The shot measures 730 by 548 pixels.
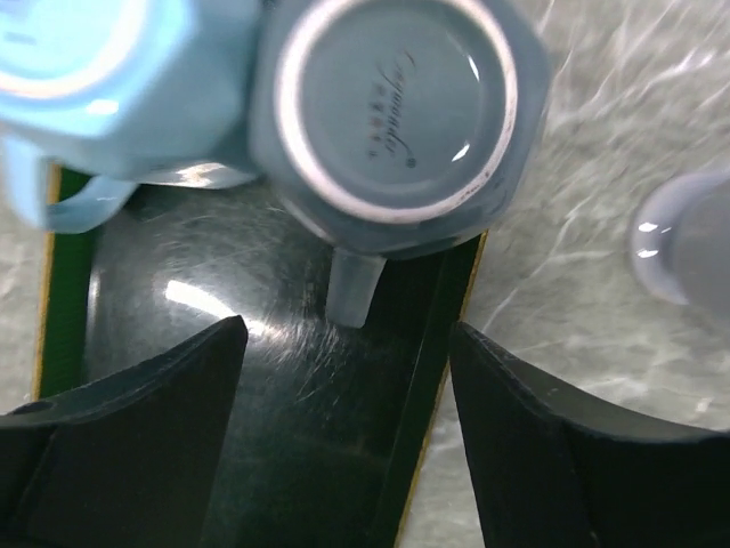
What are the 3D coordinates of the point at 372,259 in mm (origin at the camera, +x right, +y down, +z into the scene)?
(3, -5, 126)

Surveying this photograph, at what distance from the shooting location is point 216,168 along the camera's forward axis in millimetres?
141

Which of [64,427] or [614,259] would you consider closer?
[64,427]

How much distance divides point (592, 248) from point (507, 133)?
15.3 cm

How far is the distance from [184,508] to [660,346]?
230 mm

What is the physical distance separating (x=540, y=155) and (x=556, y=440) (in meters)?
0.168

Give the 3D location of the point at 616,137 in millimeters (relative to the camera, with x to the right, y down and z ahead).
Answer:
(118, -65, 205)

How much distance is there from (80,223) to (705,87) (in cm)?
27.9

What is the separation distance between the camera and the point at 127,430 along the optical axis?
0.257ft

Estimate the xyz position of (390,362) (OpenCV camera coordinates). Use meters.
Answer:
(0.013, 0.042, 0.221)

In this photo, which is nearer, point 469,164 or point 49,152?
point 469,164

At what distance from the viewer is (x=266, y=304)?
8.48 inches

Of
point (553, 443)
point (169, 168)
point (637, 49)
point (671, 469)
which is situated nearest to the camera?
point (671, 469)

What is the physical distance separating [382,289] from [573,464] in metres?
0.155

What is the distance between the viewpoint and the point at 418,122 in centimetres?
8.8

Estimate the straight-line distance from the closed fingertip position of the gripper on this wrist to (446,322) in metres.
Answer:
0.081

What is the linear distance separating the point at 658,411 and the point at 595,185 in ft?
0.411

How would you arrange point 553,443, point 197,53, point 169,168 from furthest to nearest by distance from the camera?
point 169,168 > point 197,53 > point 553,443

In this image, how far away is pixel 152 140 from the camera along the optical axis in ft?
0.342

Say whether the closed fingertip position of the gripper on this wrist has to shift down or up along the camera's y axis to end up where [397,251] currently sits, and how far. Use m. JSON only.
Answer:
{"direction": "up", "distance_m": 0.024}

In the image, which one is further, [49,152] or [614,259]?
[614,259]

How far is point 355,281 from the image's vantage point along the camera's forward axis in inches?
5.37

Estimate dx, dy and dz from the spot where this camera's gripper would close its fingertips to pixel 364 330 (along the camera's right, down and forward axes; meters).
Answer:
(0.006, 0.008, 0.069)

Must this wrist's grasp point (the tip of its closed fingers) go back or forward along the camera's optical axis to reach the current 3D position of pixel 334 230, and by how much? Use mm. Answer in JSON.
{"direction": "back", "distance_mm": 48}

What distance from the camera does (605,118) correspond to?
0.204m

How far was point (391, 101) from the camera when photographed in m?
0.087

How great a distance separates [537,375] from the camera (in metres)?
0.098
